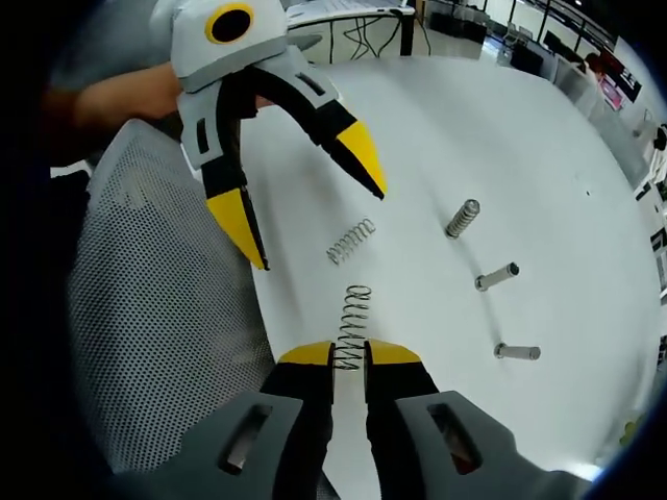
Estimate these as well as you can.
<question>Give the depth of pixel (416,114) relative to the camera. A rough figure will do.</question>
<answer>28 cm</answer>
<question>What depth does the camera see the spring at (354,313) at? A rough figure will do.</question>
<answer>19 cm</answer>
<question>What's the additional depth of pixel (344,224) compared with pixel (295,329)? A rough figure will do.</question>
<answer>3 cm</answer>
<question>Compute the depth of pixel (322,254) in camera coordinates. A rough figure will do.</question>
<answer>21 cm</answer>
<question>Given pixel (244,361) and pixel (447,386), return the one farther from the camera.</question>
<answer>pixel (244,361)</answer>
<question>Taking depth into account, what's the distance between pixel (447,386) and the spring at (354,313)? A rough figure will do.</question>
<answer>12 cm</answer>
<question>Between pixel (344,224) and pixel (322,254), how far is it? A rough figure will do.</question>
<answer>4 cm</answer>
